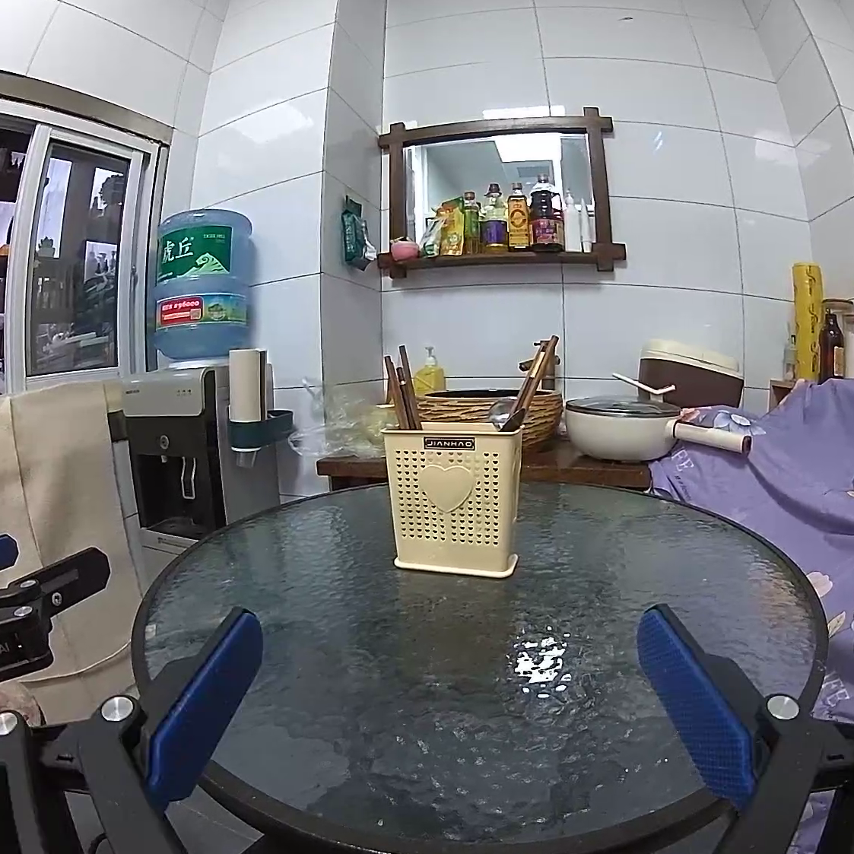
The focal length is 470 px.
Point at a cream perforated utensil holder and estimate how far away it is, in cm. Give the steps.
Position in the image: (455, 501)
Edge pixels: (391, 497), (516, 501)
Apparent size = sqrt((516 - 391)**2 + (501 - 497)**2) = 125 px
Actual size ~ 13.4 cm
Distance from the camera = focal length * actual size / apparent size = 470 * 13.4 / 125 = 50.4 cm
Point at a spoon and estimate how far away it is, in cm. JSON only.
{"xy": [502, 415], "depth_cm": 52.3}
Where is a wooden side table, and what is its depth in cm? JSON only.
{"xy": [582, 468], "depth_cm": 98.5}
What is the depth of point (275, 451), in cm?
124.4
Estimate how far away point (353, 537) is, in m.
0.62
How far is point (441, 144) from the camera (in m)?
1.31
